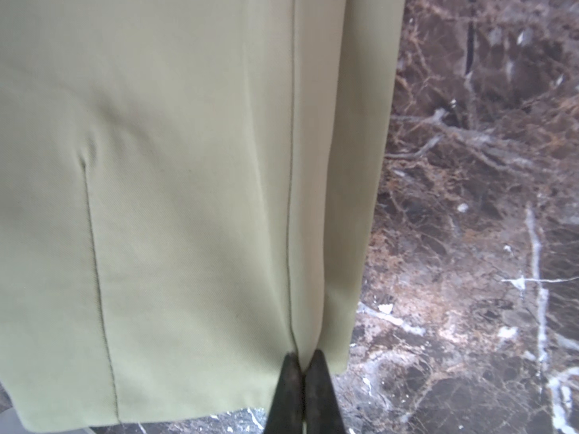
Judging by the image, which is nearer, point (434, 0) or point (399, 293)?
point (434, 0)

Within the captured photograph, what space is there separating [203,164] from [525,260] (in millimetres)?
149

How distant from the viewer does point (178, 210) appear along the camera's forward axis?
0.110 metres

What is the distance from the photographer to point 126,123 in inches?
4.21

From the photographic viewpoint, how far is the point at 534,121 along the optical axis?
0.102 m

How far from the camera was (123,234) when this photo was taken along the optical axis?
11.2 centimetres

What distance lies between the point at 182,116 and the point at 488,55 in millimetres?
120

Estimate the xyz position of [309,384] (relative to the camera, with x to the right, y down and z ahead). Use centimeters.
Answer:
(0.6, 4.4, 7.6)

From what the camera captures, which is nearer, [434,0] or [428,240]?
[434,0]

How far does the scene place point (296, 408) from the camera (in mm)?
68

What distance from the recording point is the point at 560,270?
11.6 cm

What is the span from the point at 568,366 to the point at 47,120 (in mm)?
264

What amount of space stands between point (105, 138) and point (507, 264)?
0.181 meters

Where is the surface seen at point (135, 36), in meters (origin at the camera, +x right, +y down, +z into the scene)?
(-0.056, -0.062, 0.101)

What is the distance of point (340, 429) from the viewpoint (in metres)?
0.061

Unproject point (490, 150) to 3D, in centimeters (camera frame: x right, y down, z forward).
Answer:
(8.5, -2.6, 10.7)

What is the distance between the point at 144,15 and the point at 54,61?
4.0 centimetres

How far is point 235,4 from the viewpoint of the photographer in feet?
0.312

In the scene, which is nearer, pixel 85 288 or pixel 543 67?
pixel 543 67

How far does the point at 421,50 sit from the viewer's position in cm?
10.1

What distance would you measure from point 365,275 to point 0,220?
16.1 centimetres
